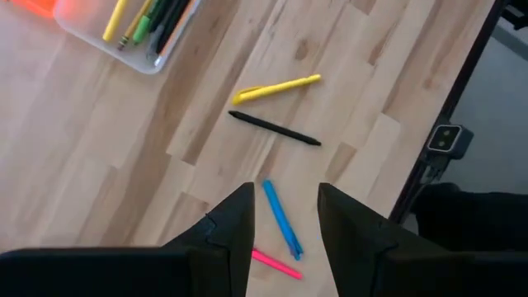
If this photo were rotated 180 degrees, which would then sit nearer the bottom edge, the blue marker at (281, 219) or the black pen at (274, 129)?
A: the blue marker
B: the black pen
B
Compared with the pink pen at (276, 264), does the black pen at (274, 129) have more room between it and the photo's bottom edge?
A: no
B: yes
B
